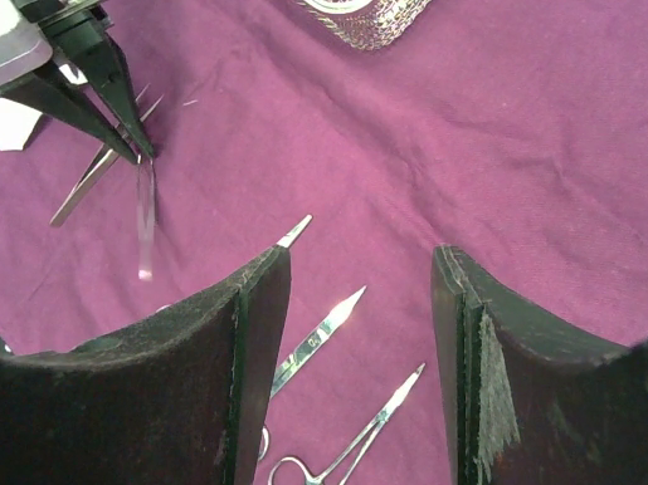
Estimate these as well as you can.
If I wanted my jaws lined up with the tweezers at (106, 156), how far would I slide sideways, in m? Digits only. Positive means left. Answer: 0.198
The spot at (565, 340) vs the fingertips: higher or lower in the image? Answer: lower
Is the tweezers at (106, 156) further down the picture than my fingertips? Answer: no
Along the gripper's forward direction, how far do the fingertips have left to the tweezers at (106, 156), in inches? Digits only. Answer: 7.1
